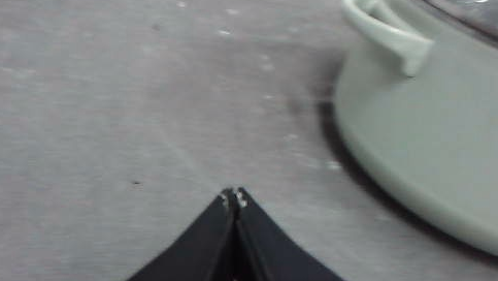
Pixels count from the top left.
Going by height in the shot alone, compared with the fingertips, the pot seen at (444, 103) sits higher.
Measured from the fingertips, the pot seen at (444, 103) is 191 millimetres away.
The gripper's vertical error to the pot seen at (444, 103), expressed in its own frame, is 22 millimetres down.
